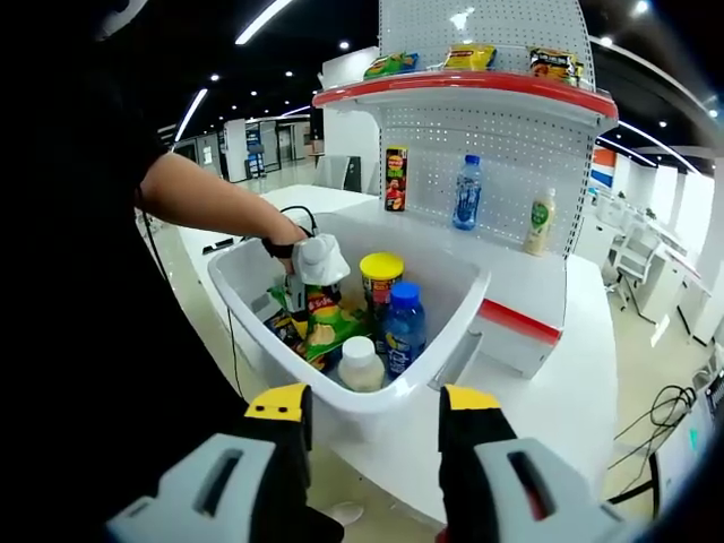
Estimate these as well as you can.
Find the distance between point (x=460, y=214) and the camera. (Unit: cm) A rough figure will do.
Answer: approximately 61 centimetres
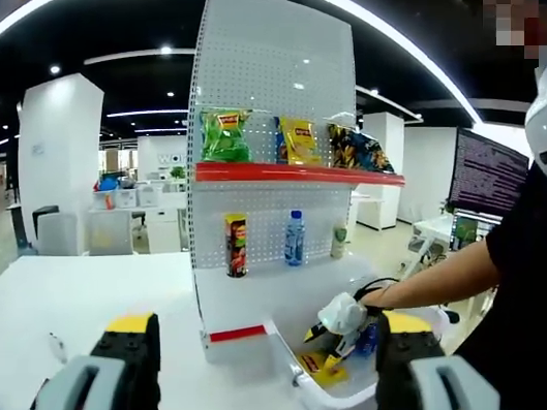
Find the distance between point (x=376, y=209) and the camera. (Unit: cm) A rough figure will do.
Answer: approximately 419 centimetres
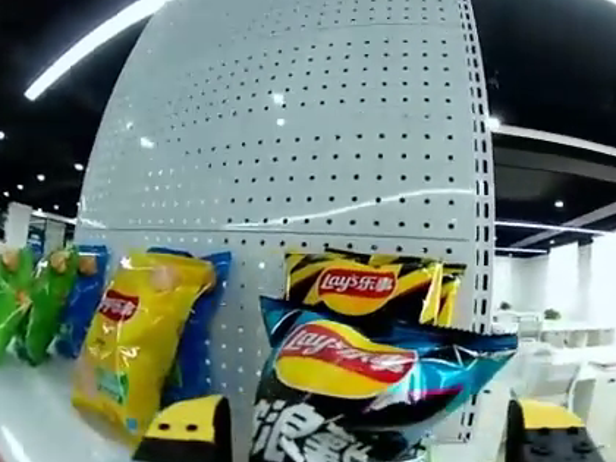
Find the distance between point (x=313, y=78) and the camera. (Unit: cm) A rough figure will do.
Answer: approximately 37 centimetres
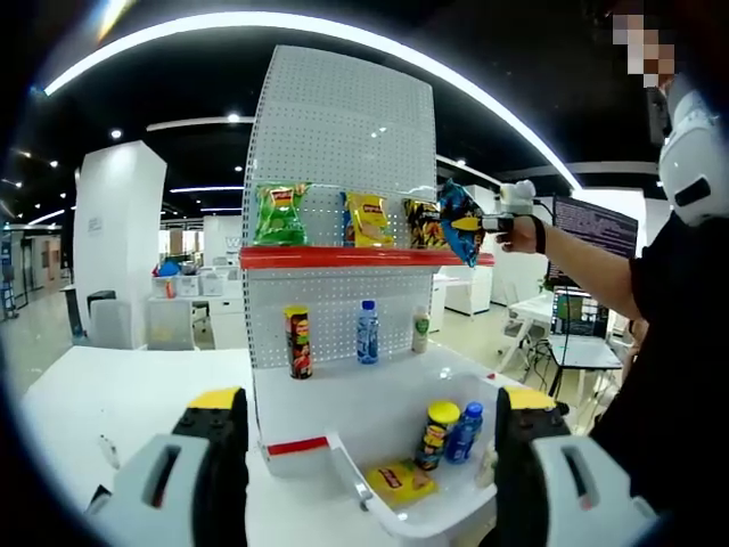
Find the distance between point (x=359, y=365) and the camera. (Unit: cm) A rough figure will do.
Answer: approximately 75 centimetres
